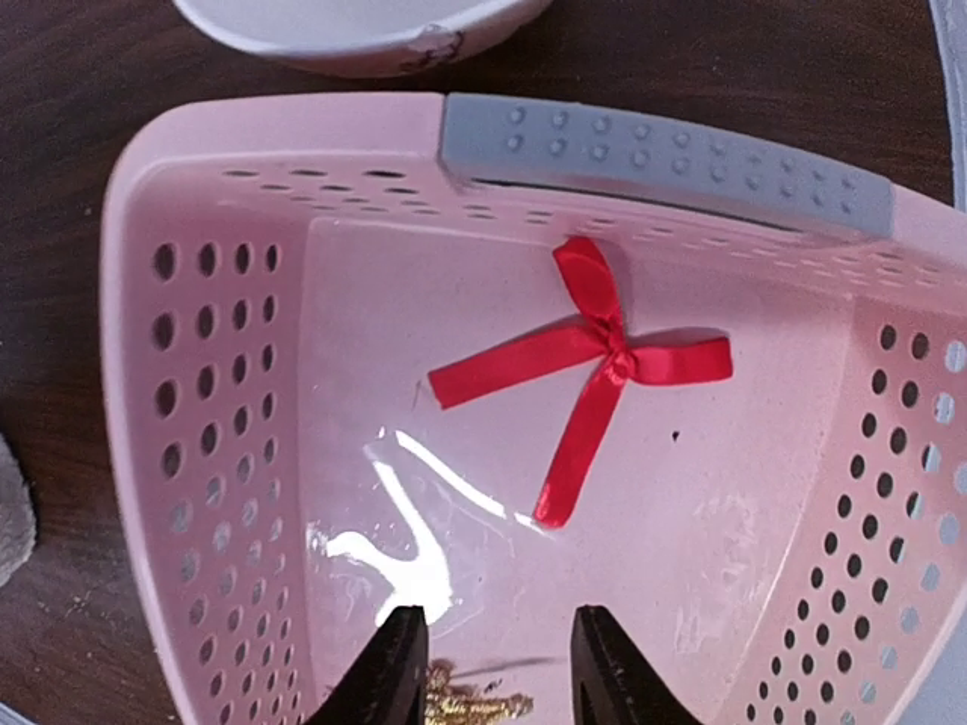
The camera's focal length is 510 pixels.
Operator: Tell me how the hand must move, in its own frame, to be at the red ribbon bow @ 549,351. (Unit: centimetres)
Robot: right by 1.6 cm, up by 2.6 cm and forward by 8.2 cm
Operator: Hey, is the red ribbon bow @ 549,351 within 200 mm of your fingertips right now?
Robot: yes
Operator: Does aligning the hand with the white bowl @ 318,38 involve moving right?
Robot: no
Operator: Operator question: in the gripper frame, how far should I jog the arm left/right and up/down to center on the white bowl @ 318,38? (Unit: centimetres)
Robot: left by 3.9 cm and up by 11.4 cm
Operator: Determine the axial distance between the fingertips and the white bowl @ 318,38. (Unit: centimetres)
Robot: 4.9 cm
